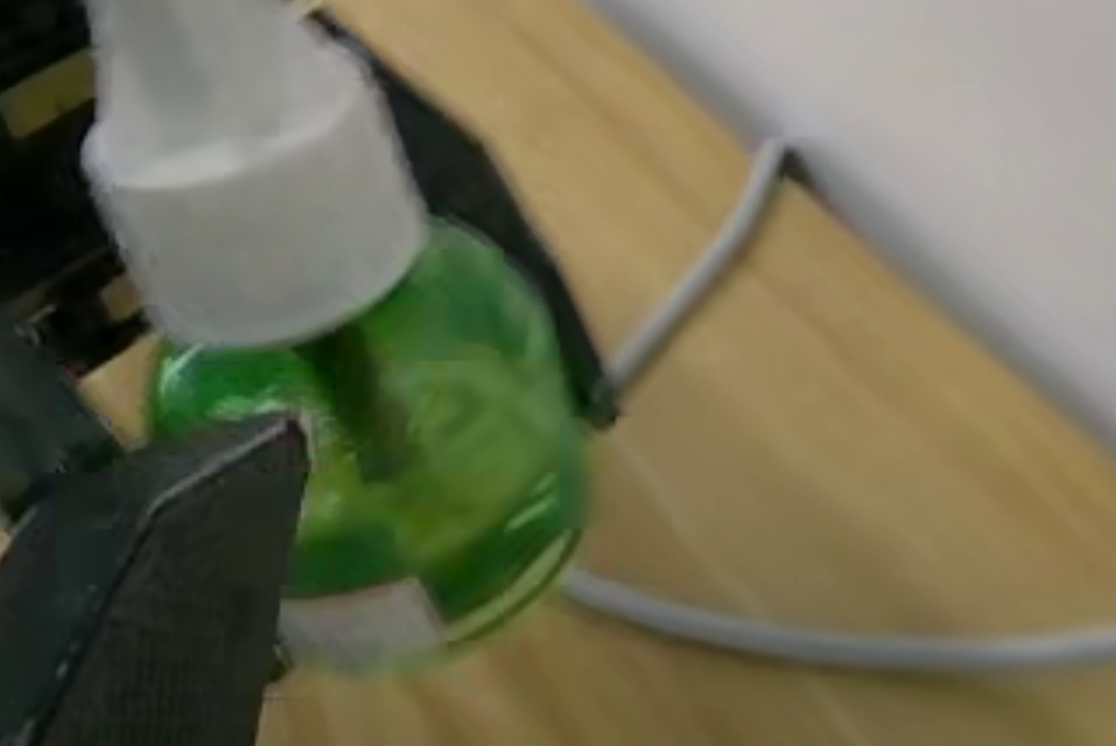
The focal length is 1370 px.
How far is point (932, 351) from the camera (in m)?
0.427
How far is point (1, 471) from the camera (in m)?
0.145
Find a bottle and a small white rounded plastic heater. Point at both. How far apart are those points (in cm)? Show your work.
Bottle: pixel (295, 271), depth ≈ 12.7 cm
Small white rounded plastic heater: pixel (239, 155), depth ≈ 12.0 cm
Offset in the image plane ≈ 1.1 cm
Depth offset = 12.7 - 12.0 = 0.7 cm
Distance = √(offset in the image plane² + depth offset²) = √(1.1² + 0.7²) = 1.3 cm
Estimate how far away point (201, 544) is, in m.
0.082
